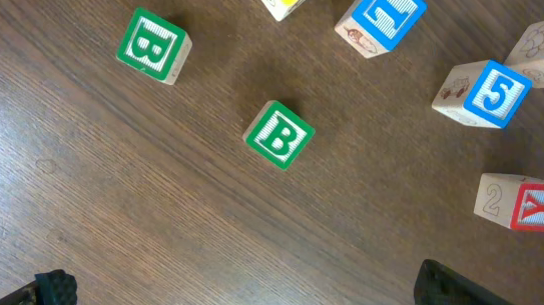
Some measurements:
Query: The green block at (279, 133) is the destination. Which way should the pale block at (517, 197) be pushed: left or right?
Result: left
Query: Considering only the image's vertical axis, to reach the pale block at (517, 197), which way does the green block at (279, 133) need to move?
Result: down
